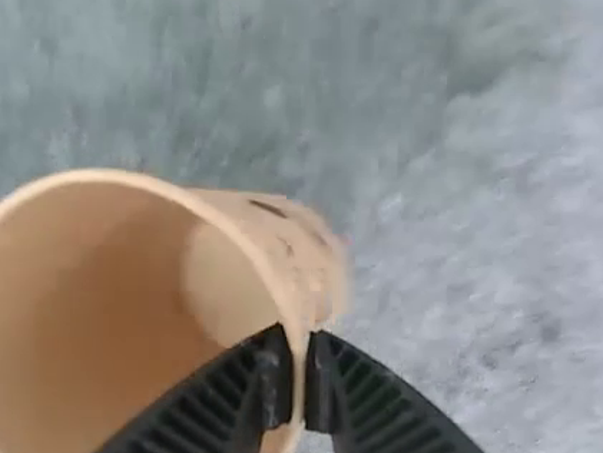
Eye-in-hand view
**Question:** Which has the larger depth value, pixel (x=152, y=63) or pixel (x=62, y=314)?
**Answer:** pixel (x=152, y=63)

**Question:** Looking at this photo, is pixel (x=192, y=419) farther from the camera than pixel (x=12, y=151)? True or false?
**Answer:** false

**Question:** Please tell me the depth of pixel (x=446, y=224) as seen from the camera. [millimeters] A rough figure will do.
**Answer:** 251

